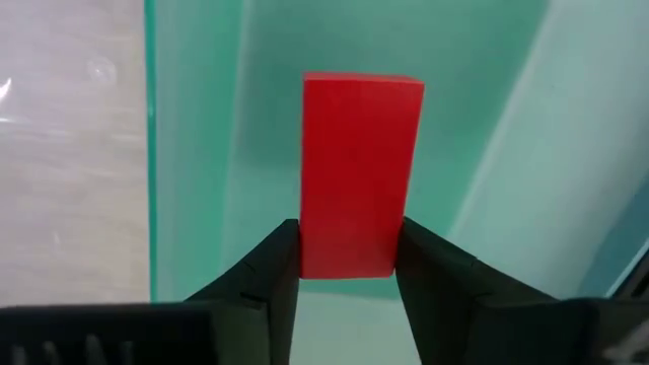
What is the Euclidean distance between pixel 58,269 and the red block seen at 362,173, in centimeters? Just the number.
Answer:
16.4
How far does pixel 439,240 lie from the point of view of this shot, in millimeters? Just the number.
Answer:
86
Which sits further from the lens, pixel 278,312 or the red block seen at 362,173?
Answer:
red block seen at 362,173
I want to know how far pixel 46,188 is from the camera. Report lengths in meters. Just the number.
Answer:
0.141
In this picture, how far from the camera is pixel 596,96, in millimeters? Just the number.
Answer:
144
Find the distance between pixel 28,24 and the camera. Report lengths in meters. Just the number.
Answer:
0.114
